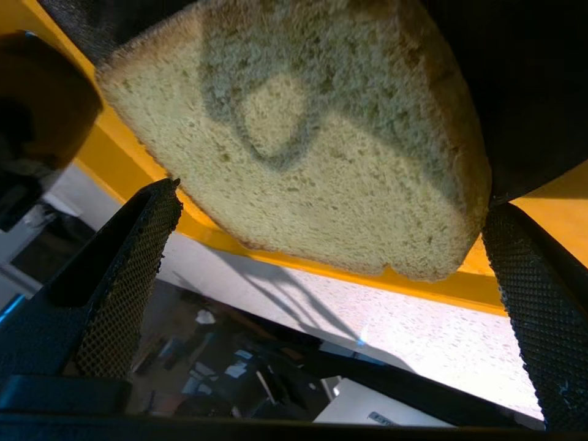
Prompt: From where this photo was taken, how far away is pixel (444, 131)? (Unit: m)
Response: 0.085 m

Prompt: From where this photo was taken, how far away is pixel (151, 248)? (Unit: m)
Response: 0.100 m

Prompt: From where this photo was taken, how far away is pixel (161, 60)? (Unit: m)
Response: 0.123 m

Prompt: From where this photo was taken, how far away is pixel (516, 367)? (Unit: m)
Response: 0.230 m

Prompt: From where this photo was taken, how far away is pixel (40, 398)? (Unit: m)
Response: 0.057 m

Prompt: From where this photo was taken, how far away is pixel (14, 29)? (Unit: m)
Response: 0.232 m

